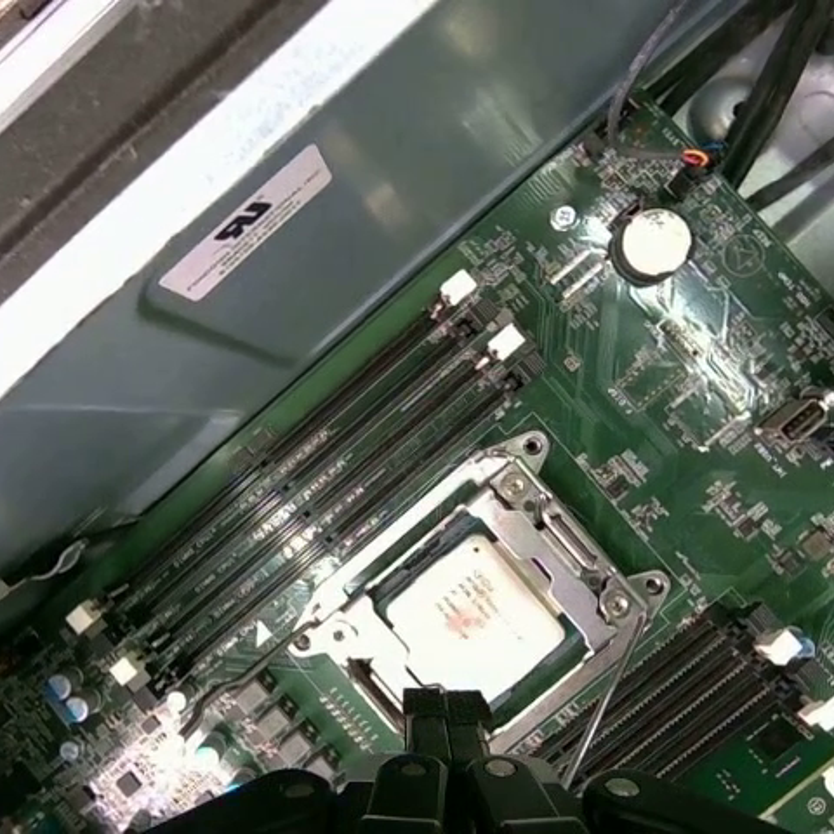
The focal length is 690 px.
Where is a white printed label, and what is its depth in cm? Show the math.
Pixel: (271, 207)
Edge pixels: (175, 293), (322, 160)
Apparent size = sqrt((322 - 175)^2 + (293 - 160)^2) = 198 px
True size: about 3.0 cm
Depth = focal length * true size / apparent size = 690 * 3.0 / 198 = 10.5 cm
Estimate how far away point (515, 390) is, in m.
0.200
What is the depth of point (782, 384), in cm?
20.5
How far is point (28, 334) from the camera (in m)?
0.067
